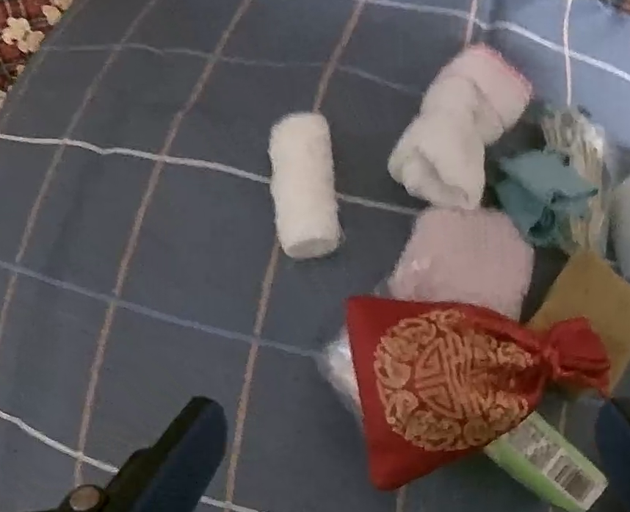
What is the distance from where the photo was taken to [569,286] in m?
0.204

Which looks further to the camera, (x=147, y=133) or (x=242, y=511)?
(x=147, y=133)

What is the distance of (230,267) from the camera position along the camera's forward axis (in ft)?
0.832

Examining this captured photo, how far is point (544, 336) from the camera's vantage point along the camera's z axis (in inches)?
7.15

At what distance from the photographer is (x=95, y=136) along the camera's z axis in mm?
286

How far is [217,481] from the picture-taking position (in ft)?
0.710

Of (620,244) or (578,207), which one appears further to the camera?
(620,244)

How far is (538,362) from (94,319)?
241 millimetres

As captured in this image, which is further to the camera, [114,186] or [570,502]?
[114,186]

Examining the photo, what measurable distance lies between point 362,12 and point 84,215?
251mm

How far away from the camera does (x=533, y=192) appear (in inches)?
8.42

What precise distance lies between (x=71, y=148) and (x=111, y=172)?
4.7cm

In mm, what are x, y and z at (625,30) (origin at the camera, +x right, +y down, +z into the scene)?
(286, -228, 316)

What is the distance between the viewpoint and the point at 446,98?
0.758ft

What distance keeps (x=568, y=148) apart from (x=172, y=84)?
0.274 metres

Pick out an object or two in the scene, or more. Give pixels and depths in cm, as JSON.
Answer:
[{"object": "teal cloth", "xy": [540, 195], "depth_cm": 21.0}, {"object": "red embroidered pouch", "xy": [460, 383], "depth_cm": 16.2}, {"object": "white rolled towel", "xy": [305, 188], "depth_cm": 24.0}, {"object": "pale pink puff", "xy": [467, 261], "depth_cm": 21.9}, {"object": "blue checked cloth", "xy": [144, 125], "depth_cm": 28.7}]

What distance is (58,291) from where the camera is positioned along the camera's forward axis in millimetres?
252

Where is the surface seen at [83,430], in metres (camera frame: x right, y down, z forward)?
(-0.141, 0.097, 0.225)
